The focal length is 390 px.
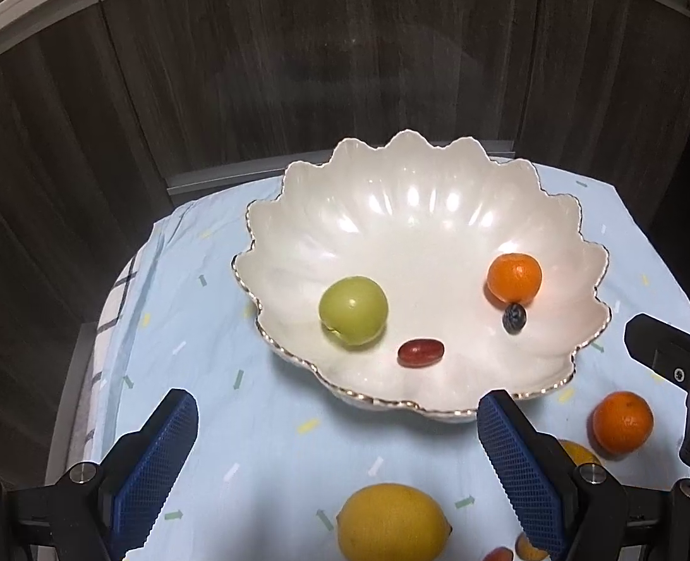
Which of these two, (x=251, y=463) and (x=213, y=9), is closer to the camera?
(x=251, y=463)

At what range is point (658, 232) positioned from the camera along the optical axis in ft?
2.17

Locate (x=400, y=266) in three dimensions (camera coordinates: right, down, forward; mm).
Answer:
(49, -12, 340)

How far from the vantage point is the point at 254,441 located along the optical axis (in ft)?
0.80

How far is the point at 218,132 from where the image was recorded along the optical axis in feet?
1.72

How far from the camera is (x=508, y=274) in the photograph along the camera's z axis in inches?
11.04

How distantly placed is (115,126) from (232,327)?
0.41 m

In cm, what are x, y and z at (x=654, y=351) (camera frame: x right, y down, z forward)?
(11.9, 2.7, 11.2)

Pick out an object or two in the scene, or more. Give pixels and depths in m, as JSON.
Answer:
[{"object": "lemon", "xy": [392, 529], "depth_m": 0.164}]

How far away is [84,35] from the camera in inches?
14.19

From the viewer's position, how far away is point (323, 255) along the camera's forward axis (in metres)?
0.34

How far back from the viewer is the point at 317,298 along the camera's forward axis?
1.035ft

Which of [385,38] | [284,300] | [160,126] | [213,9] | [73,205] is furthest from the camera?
[73,205]

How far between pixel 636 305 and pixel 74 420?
106.4 cm

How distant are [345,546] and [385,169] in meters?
0.32

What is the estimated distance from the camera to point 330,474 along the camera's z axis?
22.9 cm

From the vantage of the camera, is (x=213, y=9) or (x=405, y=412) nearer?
(x=405, y=412)

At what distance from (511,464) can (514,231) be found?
0.29 metres
